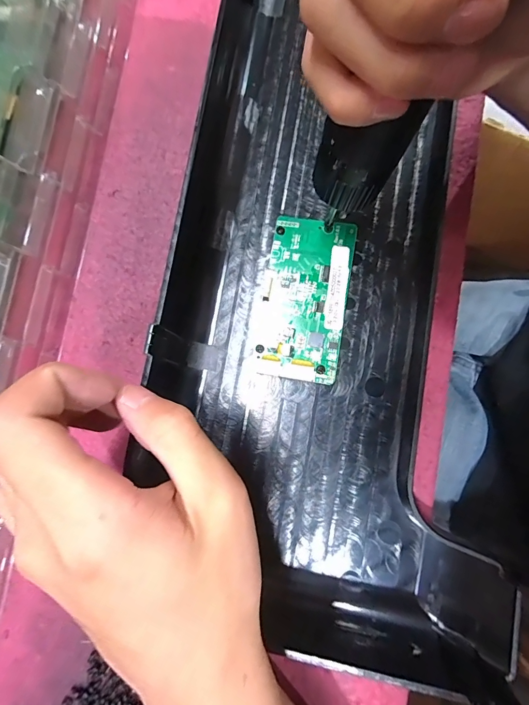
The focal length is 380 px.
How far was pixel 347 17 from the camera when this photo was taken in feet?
0.31

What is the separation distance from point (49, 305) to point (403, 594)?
26.2cm

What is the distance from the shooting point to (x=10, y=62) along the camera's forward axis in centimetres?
22.5

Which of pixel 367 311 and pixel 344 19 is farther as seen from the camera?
pixel 367 311

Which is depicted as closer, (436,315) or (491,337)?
(436,315)

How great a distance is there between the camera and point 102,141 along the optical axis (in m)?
0.25

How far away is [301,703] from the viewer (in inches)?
7.69

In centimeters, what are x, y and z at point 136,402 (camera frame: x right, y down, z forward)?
(-4.8, 1.9, 14.1)

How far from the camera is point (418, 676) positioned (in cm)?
15.9

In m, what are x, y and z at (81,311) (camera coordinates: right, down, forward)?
(-0.117, -0.026, 0.240)

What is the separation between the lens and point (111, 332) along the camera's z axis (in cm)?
23.6

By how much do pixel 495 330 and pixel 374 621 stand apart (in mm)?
296

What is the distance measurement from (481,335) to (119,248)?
1.111 ft

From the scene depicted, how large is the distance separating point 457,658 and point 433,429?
0.341 ft

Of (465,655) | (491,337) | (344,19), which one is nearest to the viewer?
(344,19)

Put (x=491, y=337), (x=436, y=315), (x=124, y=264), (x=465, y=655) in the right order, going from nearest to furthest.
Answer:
(x=465, y=655) < (x=436, y=315) < (x=124, y=264) < (x=491, y=337)

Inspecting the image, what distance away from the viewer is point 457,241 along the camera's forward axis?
0.22 metres

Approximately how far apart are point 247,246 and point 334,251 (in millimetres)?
52

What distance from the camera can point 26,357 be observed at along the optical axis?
0.21 metres

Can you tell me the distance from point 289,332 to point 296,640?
0.15 metres

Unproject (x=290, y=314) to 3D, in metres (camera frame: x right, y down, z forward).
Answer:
(0.015, -0.022, 0.217)

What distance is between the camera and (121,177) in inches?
9.90
